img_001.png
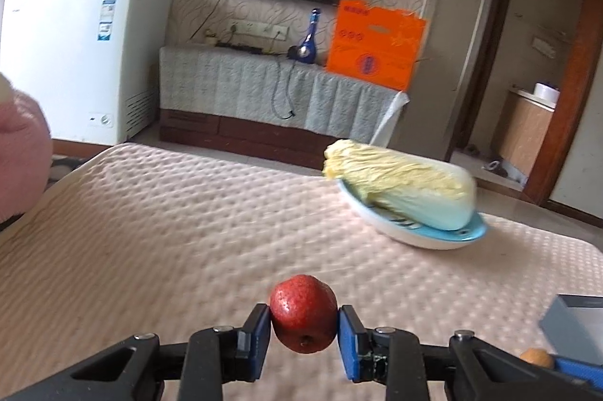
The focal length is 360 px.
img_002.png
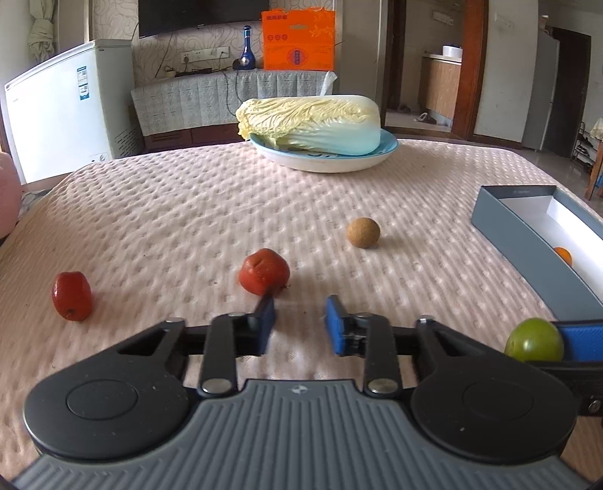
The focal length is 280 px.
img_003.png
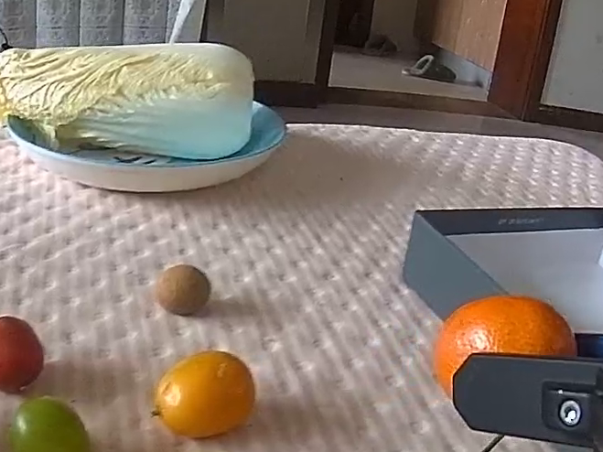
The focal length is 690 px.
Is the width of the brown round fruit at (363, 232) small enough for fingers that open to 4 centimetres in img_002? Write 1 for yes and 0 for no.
1
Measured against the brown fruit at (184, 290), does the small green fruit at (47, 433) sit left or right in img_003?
left
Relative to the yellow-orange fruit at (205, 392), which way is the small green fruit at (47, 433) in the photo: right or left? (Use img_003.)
left
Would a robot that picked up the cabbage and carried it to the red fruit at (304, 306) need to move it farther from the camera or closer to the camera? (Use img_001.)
closer
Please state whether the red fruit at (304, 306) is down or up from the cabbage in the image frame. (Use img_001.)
down
